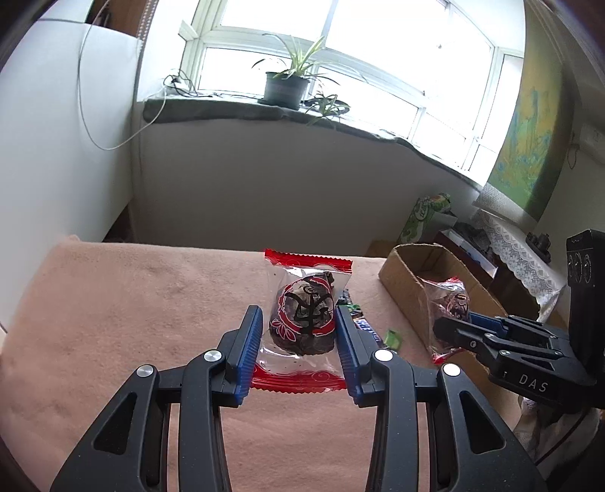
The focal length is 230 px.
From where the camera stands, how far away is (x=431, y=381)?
0.207ft

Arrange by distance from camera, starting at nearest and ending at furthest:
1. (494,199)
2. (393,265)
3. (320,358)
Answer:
(320,358) < (393,265) < (494,199)

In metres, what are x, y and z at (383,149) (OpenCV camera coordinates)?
(0.303, -0.364, 0.733)

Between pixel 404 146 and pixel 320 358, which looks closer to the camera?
pixel 320 358

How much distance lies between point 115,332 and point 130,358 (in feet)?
0.12

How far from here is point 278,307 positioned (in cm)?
11.7

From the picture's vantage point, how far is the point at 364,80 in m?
1.17

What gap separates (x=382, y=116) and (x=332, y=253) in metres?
1.14

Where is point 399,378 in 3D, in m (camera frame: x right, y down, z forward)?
(0.033, 0.042, 0.063)

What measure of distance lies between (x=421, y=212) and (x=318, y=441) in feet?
3.19

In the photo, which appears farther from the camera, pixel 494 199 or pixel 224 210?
pixel 494 199

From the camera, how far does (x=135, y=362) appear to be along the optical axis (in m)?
0.17

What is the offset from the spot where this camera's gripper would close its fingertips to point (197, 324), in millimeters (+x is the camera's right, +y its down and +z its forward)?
(-111, 46, 102)

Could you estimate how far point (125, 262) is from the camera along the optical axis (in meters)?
0.26

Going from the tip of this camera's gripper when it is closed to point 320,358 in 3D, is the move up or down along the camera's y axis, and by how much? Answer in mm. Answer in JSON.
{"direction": "down", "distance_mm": 17}

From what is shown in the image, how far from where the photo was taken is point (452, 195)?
0.94 meters

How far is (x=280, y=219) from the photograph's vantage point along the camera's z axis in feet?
2.71

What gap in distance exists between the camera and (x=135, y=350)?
0.18 m

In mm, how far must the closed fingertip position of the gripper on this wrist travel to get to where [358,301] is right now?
217

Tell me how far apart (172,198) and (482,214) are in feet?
4.96

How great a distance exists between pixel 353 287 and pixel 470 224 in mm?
1188

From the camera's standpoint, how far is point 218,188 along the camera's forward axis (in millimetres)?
693

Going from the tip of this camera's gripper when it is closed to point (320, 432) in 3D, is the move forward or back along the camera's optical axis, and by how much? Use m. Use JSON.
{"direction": "forward", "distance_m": 0.039}

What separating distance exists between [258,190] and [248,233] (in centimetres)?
17.2

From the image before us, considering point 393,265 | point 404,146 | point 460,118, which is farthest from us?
point 460,118

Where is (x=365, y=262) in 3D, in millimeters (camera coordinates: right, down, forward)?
(120, 19, 404)

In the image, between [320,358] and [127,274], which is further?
[127,274]
